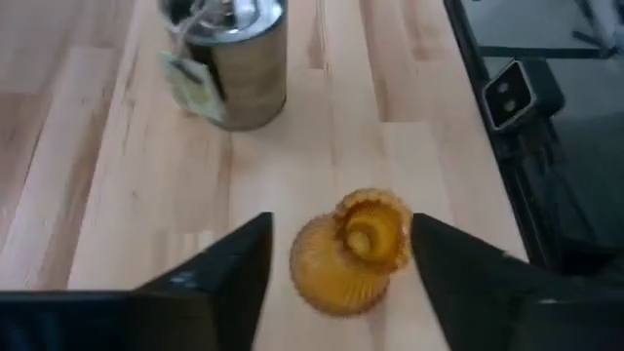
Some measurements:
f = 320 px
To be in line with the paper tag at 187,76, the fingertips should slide 0.088 metres to the left.
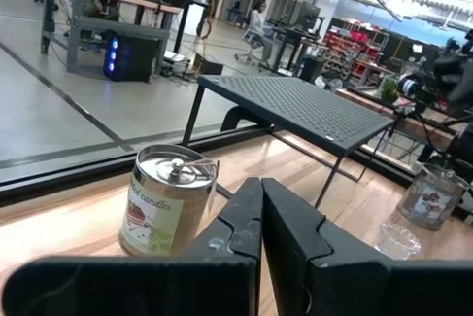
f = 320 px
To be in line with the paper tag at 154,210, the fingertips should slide 0.077 metres to the left.
